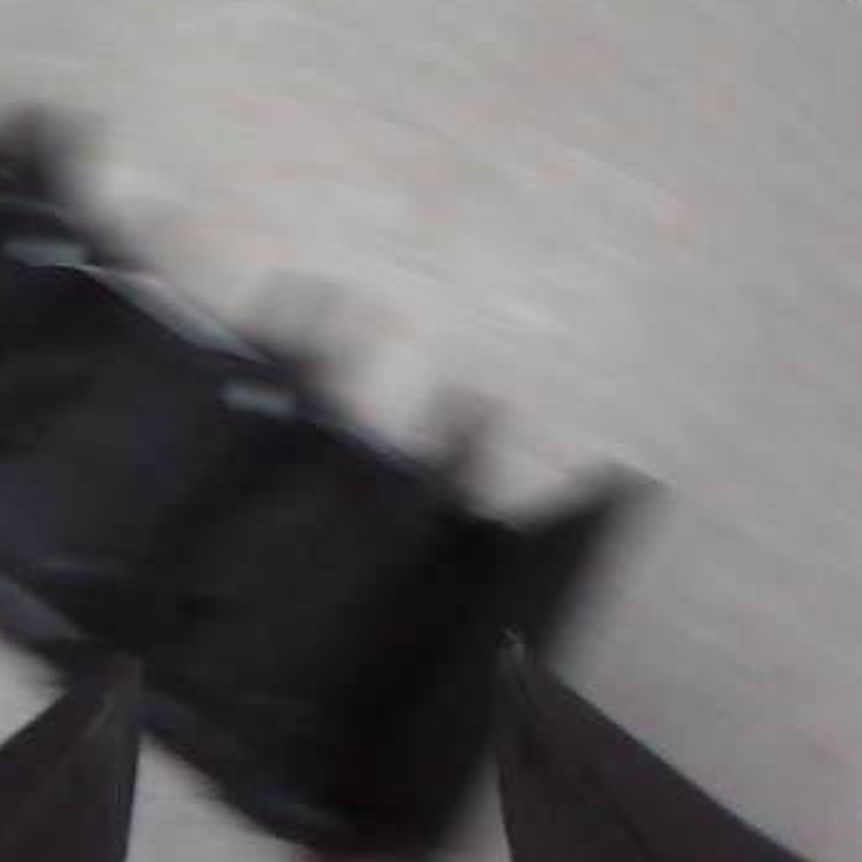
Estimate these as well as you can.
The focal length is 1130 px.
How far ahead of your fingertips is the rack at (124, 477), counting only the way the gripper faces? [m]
0.203
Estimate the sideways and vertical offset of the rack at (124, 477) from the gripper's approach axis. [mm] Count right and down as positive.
(-58, 65)
